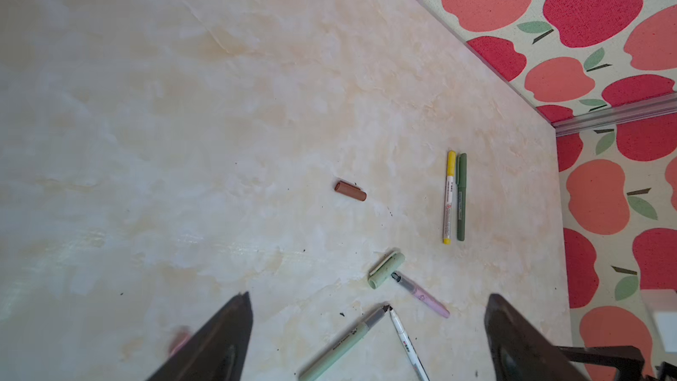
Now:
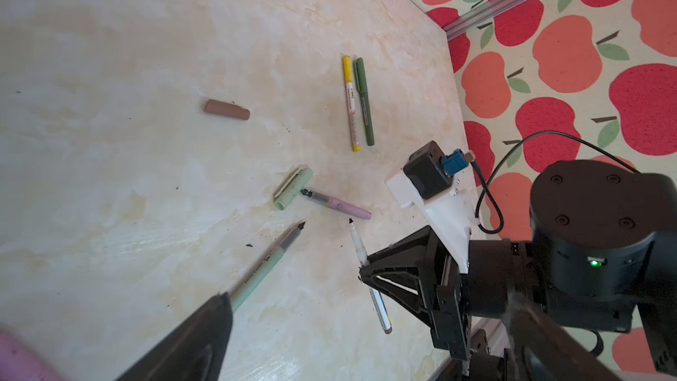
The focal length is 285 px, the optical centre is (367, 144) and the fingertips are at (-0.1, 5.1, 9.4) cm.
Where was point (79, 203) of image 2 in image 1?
[246, 249]
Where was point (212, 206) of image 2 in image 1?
[323, 271]
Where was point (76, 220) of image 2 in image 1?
[242, 261]
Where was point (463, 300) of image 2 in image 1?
out of view
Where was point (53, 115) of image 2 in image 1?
[248, 182]
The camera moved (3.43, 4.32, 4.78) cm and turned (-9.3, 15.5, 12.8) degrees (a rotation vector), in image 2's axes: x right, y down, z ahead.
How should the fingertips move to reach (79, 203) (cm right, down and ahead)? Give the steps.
Same point in image 1: (246, 249)
Lens distortion: small
With the camera's turn undone = (246, 249) rotated by (9.3, -15.5, -12.8) degrees = (178, 246)
Parallax in x = 178 - 79 = 99 px
Pixels from centre = 178 - 367 = -189 px
Depth = (focal length * move right - pixels from centre * move ahead) / parallax = (285 * 3.43 - (-189) * 4.78) / 99 = (977.55 - (-903.42)) / 99 = 1880.97 / 99 = 19.0 cm
Right of the camera ≈ -19.2 cm
Down from the camera ≈ 3.7 cm
From the fingertips = (right, down, depth) - fingertips = (-19.2, 3.7, 19.0) - (-0.1, 5.1, 9.4) = (-19.1, -1.4, 9.6) cm
Would the fingertips close on that exact spot? no
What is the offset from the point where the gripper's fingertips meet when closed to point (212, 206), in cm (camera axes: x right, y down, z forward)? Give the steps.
Same point in image 1: (323, 271)
Lens distortion: small
With the camera's turn undone = (323, 271) rotated by (9.3, -15.5, -12.8) degrees = (270, 240)
Parallax in x = 270 - 212 = 58 px
Pixels from centre = 270 - 367 = -97 px
Depth = (focal length * move right - pixels from centre * move ahead) / parallax = (285 * 3.43 - (-97) * 4.78) / 58 = (977.55 - (-463.66)) / 58 = 1441.21 / 58 = 24.8 cm
Right of the camera ≈ -13.5 cm
Down from the camera ≈ 5.0 cm
From the fingertips = (right, down, depth) - fingertips = (-13.5, 5.0, 24.8) - (-0.1, 5.1, 9.4) = (-13.4, -0.1, 15.4) cm
Would the fingertips close on that exact spot? no
